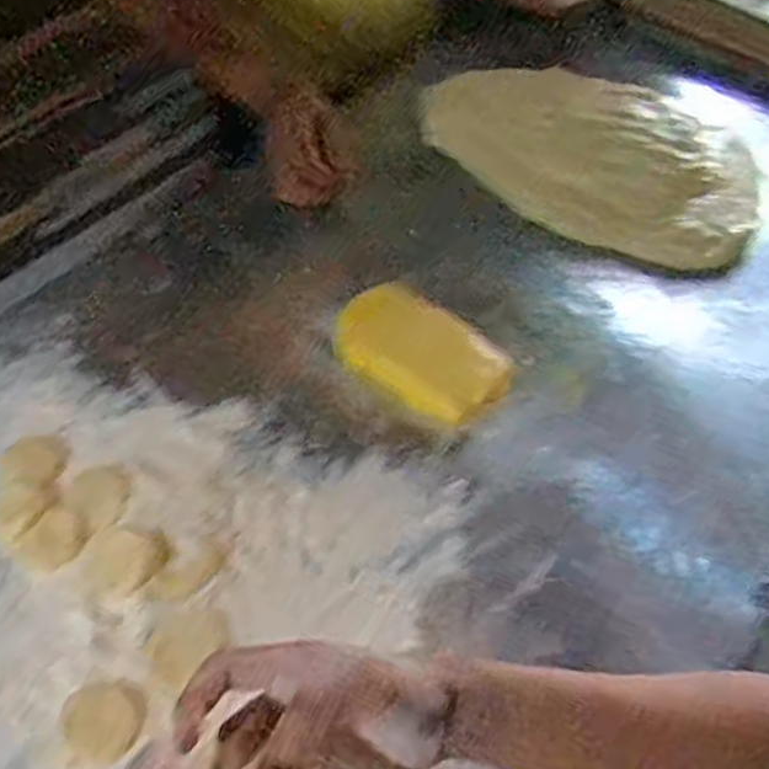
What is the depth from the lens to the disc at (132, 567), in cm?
60.3
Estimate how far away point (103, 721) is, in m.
0.550
